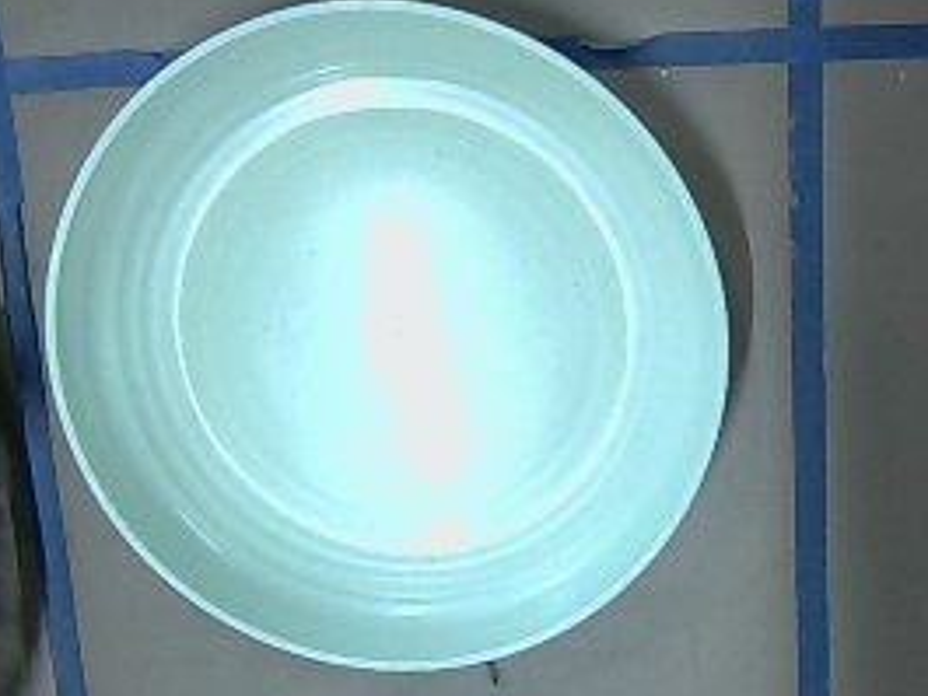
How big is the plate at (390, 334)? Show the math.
True span: about 19.4 cm
Edge pixels: (50, 335), (726, 335)
Apparent span = 726 - 50 = 676 px
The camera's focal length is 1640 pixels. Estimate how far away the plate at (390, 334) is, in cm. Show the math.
Depth = focal length * true span / apparent span = 1640 * 19.4 / 676 = 47.1 cm
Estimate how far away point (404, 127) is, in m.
0.469
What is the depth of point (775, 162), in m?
0.474
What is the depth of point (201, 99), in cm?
45.8
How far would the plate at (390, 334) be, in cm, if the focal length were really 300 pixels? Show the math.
Depth = focal length * true span / apparent span = 300 * 19.4 / 676 = 8.6 cm
